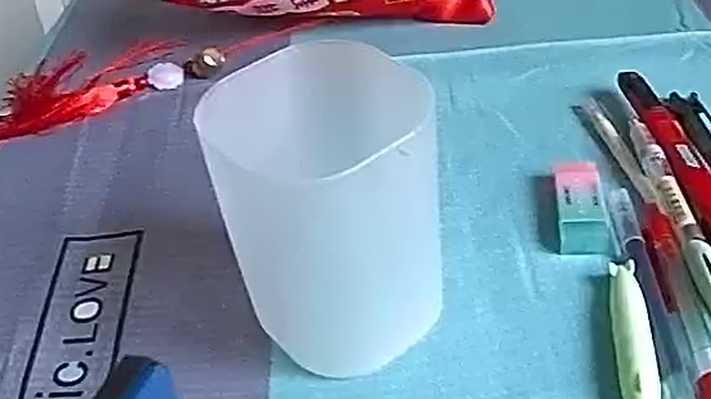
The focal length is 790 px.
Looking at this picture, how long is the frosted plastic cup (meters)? 0.114 m
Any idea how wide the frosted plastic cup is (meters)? 0.068 m
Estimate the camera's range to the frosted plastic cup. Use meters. 0.234 m
